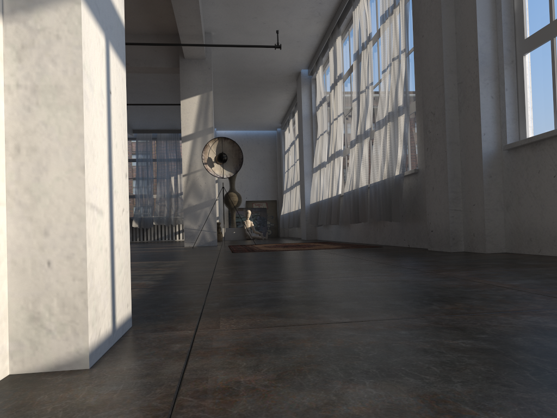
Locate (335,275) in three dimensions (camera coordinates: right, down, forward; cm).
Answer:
(19, 29, 249)

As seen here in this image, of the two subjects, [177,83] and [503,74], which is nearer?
[503,74]

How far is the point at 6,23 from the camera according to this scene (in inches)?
34.3

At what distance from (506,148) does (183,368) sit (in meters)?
3.59

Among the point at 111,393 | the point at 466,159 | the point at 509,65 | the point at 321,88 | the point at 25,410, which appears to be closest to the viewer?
the point at 25,410

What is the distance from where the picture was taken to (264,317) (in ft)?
4.41

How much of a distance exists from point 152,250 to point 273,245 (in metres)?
1.90

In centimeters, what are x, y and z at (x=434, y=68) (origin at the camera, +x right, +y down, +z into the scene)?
(126, -140, 447)

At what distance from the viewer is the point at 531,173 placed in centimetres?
358

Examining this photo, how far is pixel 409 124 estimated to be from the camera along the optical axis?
5759mm

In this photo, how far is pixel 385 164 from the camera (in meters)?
5.66

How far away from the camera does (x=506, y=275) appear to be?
2.23m

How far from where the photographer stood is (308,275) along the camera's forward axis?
2.54 m

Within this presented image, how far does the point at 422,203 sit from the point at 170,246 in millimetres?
5527

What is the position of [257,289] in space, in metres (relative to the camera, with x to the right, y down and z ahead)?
(-0.17, 0.29, 1.98)

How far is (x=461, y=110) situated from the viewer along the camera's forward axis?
14.0ft

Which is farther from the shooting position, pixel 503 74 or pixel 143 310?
pixel 503 74

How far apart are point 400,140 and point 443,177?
120cm

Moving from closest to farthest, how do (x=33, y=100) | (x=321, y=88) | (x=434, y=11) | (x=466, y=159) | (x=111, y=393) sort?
1. (x=111, y=393)
2. (x=33, y=100)
3. (x=466, y=159)
4. (x=434, y=11)
5. (x=321, y=88)

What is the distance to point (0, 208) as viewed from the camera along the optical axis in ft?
2.75

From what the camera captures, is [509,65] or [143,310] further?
[509,65]

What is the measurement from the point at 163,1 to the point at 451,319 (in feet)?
26.0

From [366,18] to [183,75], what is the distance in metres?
3.63
